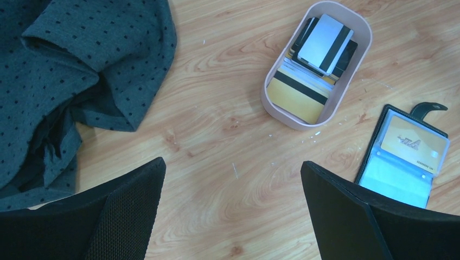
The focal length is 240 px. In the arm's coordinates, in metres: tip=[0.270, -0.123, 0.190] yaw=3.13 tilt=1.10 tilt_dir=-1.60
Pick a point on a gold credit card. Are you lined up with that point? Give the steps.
Gold credit card: at (416, 144)
Spot straight below the gripper: (228, 174)
Error right in the image: about 0.268 m
Error up in the image: about 0.047 m
Image right, in the arm's axes = (cos(yaw), sin(yaw)) = (cos(3.13), sin(3.13)) = (-1.000, 0.012)
Image up, in the arm's axes = (-sin(yaw), cos(yaw)) = (-0.012, -1.000)
Move = error right * image right + error up * image up = 0.268 * (-1.000, 0.012) + 0.047 * (-0.012, -1.000) = (-0.269, -0.044) m
New position = tip + move = (0.270, -0.123) + (-0.269, -0.044) = (0.001, -0.167) m
Distance to move = sqrt((-0.269)^2 + (-0.044)^2) = 0.273 m
Lined up (within 0.02 m)? 0.273 >= 0.02, so no
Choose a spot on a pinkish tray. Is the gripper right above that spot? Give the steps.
Pinkish tray: at (344, 16)
Spot straight below the gripper: (228, 174)
Error right in the image: about 0.166 m
Error up in the image: about 0.235 m
Image right, in the arm's axes = (cos(yaw), sin(yaw)) = (cos(3.13), sin(3.13)) = (-1.000, 0.012)
Image up, in the arm's axes = (-sin(yaw), cos(yaw)) = (-0.012, -1.000)
Move = error right * image right + error up * image up = 0.166 * (-1.000, 0.012) + 0.235 * (-0.012, -1.000) = (-0.169, -0.233) m
New position = tip + move = (0.270, -0.123) + (-0.169, -0.233) = (0.101, -0.356) m
Distance to move = sqrt((-0.169)^2 + (-0.233)^2) = 0.288 m
Lined up (within 0.02 m)? 0.288 >= 0.02, so no
